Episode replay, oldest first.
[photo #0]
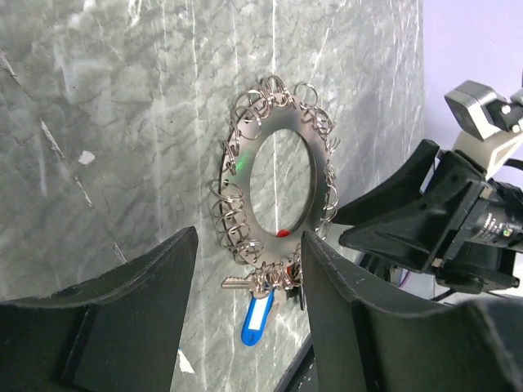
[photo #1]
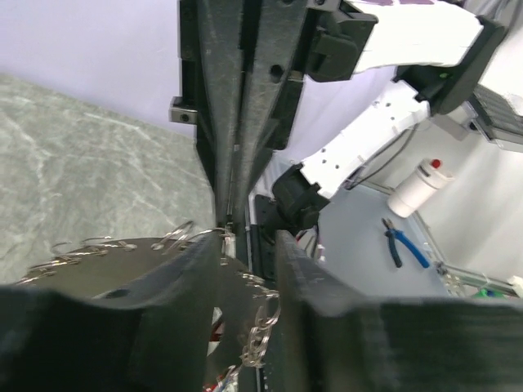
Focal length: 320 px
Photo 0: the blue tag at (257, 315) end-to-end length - 0.038 meters
